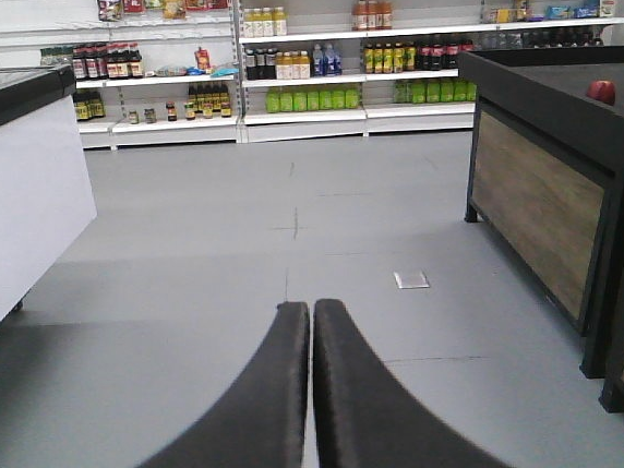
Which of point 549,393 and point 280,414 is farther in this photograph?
point 549,393

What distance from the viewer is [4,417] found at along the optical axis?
58.91 inches

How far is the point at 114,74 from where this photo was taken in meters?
3.856

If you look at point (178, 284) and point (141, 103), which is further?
point (141, 103)

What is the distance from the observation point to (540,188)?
1.728m

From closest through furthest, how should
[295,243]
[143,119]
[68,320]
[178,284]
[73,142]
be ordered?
[73,142]
[68,320]
[178,284]
[295,243]
[143,119]

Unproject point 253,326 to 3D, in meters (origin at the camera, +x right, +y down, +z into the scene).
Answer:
(-0.197, 0.312, 1.831)

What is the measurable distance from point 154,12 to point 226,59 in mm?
613

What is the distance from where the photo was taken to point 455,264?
2156 millimetres

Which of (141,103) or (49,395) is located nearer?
(49,395)

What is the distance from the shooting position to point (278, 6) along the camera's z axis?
3.944m

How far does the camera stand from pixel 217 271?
7.201 feet

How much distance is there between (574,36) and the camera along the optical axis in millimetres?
3922

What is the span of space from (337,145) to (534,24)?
1.615m

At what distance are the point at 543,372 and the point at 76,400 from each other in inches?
51.88

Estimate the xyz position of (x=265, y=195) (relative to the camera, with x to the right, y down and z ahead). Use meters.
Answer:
(-0.257, -0.210, 2.954)

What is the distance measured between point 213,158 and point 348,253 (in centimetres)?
169.2

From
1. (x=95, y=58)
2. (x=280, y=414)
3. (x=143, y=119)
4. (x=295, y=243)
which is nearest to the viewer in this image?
(x=280, y=414)

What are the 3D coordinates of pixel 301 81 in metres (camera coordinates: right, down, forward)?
(-0.077, -1.116, 3.882)

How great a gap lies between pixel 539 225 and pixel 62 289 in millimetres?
1761

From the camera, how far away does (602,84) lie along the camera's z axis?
143.2 cm

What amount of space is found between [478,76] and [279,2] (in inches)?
93.80

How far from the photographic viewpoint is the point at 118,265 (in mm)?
2280
